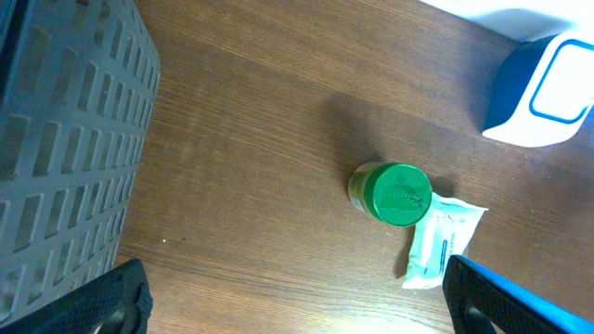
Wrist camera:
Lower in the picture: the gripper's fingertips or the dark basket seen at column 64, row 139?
the gripper's fingertips
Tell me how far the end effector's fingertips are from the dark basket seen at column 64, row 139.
150 millimeters
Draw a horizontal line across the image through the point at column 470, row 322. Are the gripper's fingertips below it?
no
